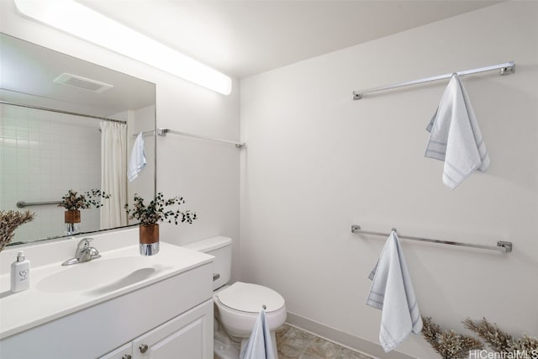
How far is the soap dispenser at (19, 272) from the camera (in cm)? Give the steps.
Endpoints: (21, 251), (19, 291)
Real span ≈ 15.4 cm
Span in pixels = √((21 − 19)² + (291 − 251)²) = 40 px
Focal length ≈ 240 px
Depth = focal length × real span / span in pixels = 240 × 15.4 / 40 = 92.4 cm
